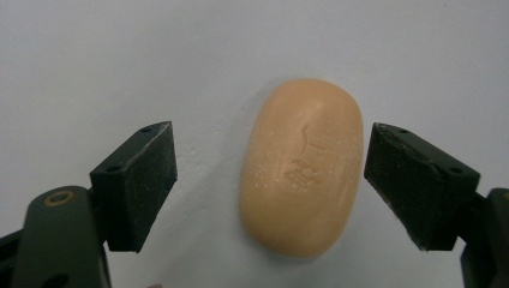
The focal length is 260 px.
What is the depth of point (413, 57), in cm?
16.5
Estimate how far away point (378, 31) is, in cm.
16.7
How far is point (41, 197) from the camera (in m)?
0.070
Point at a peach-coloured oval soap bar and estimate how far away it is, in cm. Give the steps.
Pixel: (303, 175)
Endpoints: (281, 252), (324, 81)
Apparent size = sqrt((324 - 281)^2 + (252 - 81)^2) = 176 px
True size ≈ 9.0 cm
Distance = focal length * true size / apparent size = 260 * 9.0 / 176 = 13.3 cm
